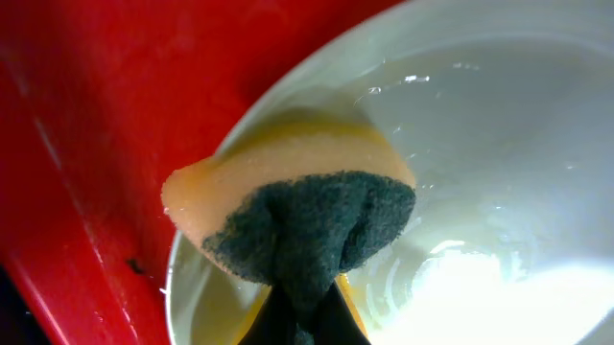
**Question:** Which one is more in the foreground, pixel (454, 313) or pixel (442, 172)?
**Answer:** pixel (442, 172)

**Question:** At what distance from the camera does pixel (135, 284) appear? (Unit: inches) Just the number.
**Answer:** 4.2

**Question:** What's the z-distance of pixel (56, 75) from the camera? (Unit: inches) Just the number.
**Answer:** 3.2

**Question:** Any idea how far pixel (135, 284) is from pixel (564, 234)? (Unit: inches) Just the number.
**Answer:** 6.0

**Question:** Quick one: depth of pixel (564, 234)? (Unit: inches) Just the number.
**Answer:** 4.3

